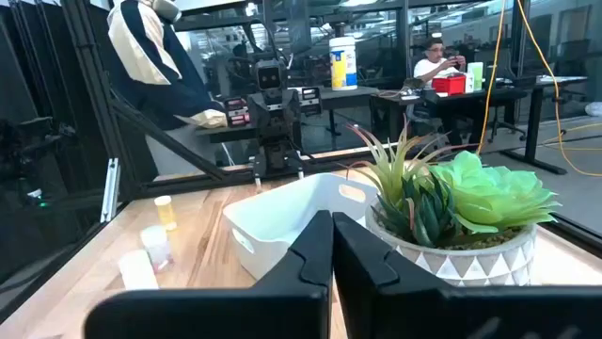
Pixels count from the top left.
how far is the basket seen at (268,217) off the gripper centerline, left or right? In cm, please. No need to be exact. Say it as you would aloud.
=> seven centimetres left
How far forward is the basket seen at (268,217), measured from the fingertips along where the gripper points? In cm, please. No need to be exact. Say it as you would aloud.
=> thirty-three centimetres
